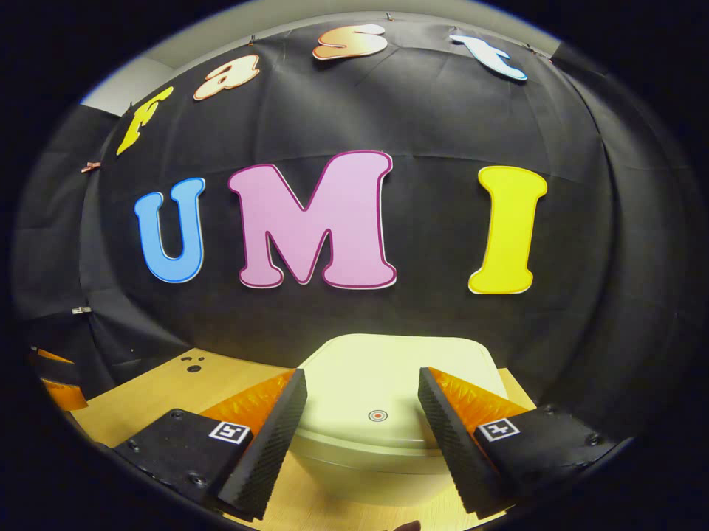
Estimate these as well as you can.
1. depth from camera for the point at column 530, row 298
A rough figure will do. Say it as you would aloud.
forty-two centimetres
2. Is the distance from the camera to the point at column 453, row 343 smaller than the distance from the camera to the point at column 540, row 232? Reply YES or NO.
YES
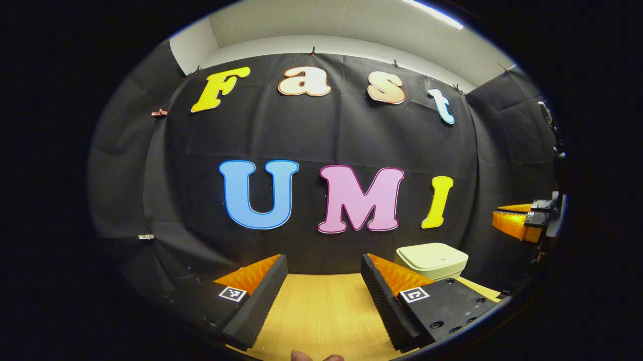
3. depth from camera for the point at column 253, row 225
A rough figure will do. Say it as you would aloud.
fifty-eight centimetres
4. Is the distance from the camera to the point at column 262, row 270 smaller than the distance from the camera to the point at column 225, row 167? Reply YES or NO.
YES
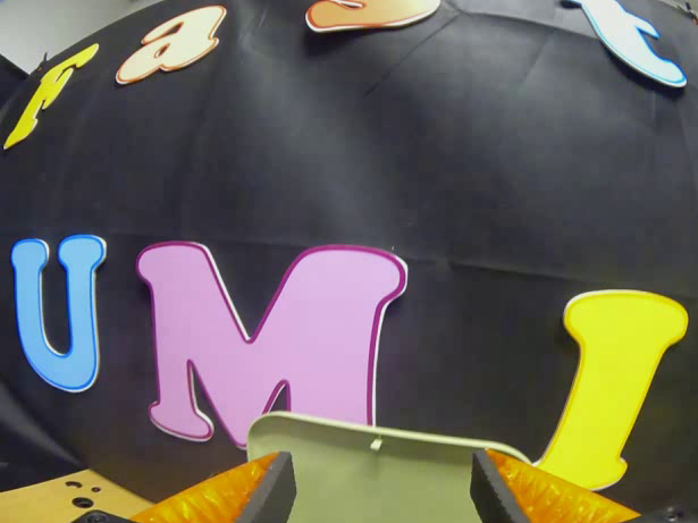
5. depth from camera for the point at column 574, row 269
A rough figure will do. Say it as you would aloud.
thirty-one centimetres
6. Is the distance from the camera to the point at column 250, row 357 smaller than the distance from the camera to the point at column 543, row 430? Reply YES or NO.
NO
